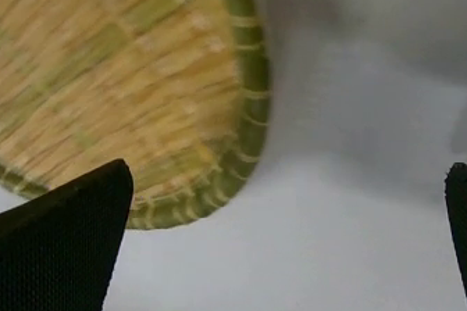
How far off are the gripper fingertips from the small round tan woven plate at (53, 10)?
0.085 metres.
